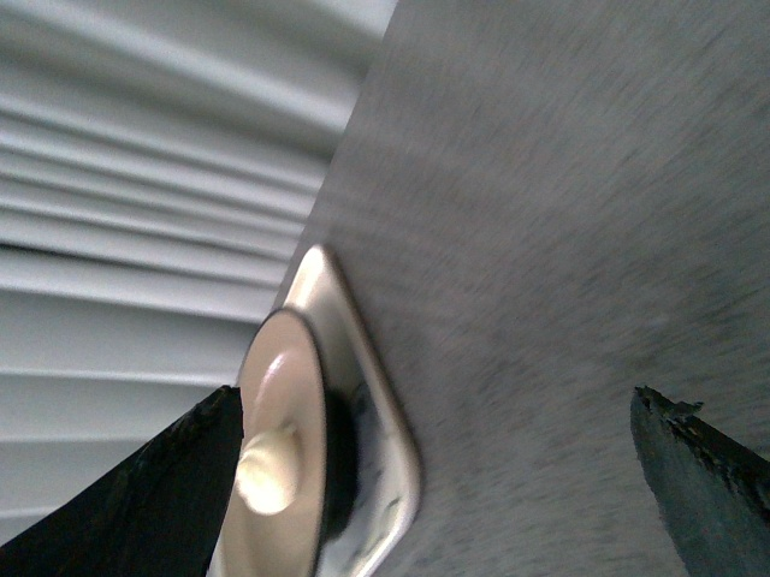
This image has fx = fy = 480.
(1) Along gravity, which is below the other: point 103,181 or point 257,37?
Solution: point 257,37
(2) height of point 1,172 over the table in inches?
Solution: 10.4 inches
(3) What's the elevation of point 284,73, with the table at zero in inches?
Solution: 2.7 inches
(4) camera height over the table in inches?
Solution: 6.4 inches
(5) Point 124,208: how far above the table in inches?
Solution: 6.8 inches
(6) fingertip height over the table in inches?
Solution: 4.1 inches
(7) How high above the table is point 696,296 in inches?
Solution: 0.0 inches
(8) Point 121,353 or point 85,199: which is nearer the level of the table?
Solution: point 121,353
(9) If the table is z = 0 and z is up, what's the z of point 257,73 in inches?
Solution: 3.6 inches
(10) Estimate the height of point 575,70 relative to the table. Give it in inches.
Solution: 0.0 inches
